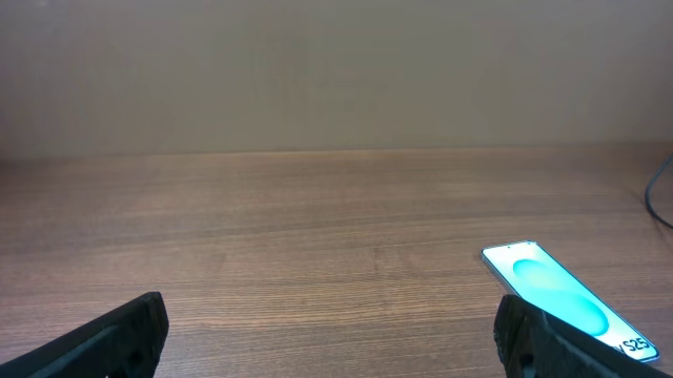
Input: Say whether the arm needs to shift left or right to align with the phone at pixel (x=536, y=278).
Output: right
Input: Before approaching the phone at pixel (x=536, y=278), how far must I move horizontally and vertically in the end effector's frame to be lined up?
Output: right: 19.6cm, down: 15.2cm
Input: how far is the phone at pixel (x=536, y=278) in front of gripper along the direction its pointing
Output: around 19.0cm
